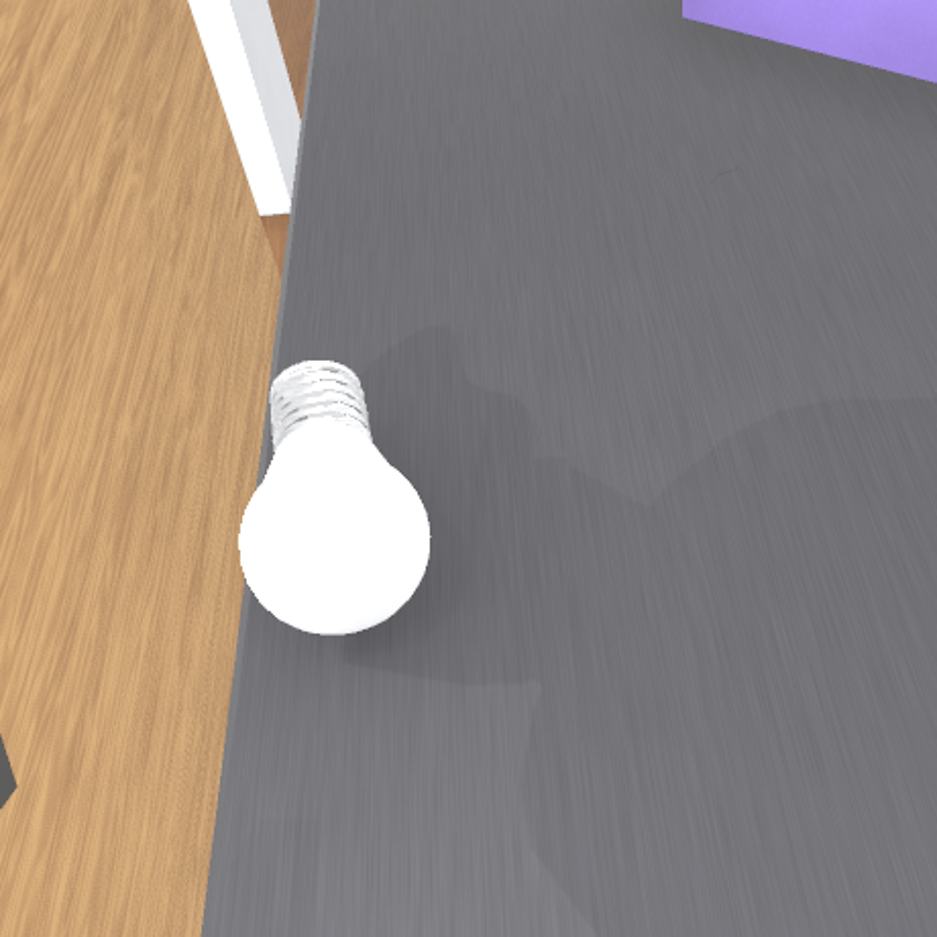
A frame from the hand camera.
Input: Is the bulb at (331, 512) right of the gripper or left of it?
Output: left
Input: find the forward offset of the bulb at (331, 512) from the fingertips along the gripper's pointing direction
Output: 0.055m
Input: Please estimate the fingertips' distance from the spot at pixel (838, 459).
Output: 0.110m
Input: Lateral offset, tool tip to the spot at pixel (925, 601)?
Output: 0.062m right
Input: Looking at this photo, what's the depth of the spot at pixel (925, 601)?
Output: 0.180m
